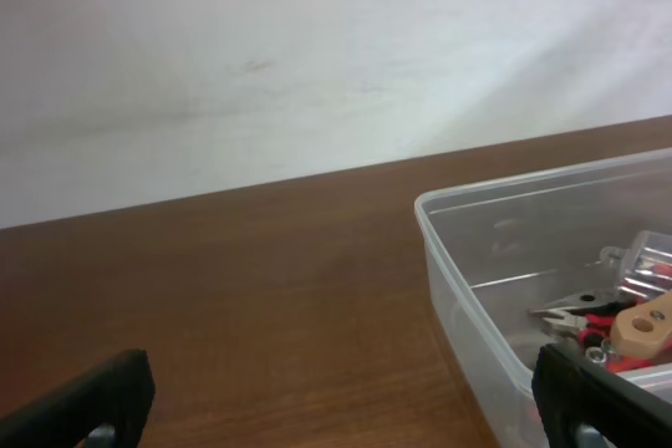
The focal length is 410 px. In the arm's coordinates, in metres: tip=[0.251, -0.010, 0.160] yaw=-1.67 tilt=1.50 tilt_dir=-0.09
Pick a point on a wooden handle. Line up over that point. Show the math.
Wooden handle: at (647, 324)
Spot straight below the gripper: below the picture
Offset right in the picture ≈ 0.172 m
Offset up in the picture ≈ 0.119 m
Picture right, in the arm's axes = (cos(yaw), sin(yaw)) = (cos(-1.67), sin(-1.67)) = (-0.099, -0.995)
Picture up, in the arm's axes = (-sin(yaw), cos(yaw)) = (0.995, -0.099)
Move = offset right × picture right + offset up × picture up = 0.172 × (-0.099, -0.995) + 0.119 × (0.995, -0.099) = (0.101, -0.183) m
Goal = tip + move = (0.251, -0.010) + (0.101, -0.183) = (0.352, -0.193) m
Length of the move = √(0.101² + (-0.183)²) = 0.209 m
Lined up before moving (within 0.02 m)? 0.209 ≥ 0.02, so no
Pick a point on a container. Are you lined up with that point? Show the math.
Container: at (517, 230)
Spot straight below the gripper: below the picture
Offset right in the picture ≈ 0.128 m
Offset up in the picture ≈ 0.224 m
Picture right, in the arm's axes = (cos(yaw), sin(yaw)) = (cos(-1.67), sin(-1.67)) = (-0.099, -0.995)
Picture up, in the arm's axes = (-sin(yaw), cos(yaw)) = (0.995, -0.099)
Move = offset right × picture right + offset up × picture up = 0.128 × (-0.099, -0.995) + 0.224 × (0.995, -0.099) = (0.210, -0.150) m
Goal = tip + move = (0.251, -0.010) + (0.210, -0.150) = (0.461, -0.160) m
Length of the move = √(0.210² + (-0.150)²) = 0.258 m
Lined up (within 0.02 m)? 0.258 ≥ 0.02, so no
